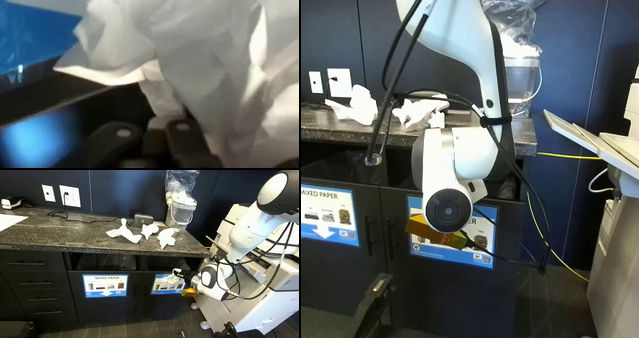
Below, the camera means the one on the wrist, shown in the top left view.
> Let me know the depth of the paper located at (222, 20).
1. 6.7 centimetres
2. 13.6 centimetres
2. 13.6 centimetres
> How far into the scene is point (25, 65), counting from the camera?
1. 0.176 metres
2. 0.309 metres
1. 0.176 metres
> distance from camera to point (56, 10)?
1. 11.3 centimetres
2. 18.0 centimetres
2. 18.0 centimetres
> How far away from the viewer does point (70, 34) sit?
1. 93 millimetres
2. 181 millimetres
2. 181 millimetres
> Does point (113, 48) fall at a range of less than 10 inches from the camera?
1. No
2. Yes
2. Yes
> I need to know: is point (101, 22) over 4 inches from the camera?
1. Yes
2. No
1. Yes
